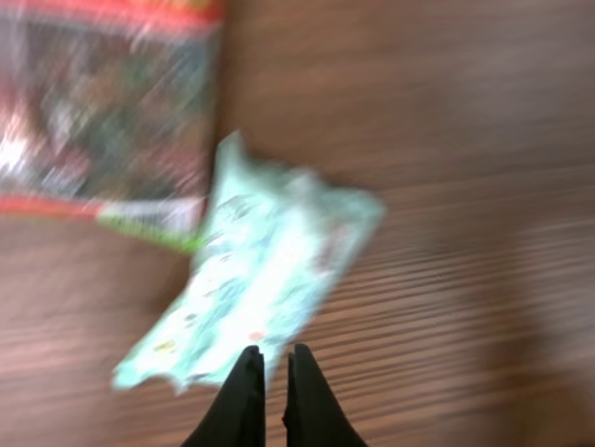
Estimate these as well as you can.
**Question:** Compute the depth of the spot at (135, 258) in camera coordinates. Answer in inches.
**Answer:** ~7.7in.

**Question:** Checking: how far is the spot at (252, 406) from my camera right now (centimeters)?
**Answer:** ~6.6cm.

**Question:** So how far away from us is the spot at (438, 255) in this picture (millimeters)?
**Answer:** ~237mm.

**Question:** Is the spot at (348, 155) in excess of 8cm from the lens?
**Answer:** Yes.

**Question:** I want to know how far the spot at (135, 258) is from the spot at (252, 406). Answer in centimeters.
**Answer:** ~15.1cm.

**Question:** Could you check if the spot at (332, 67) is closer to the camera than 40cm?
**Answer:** Yes.

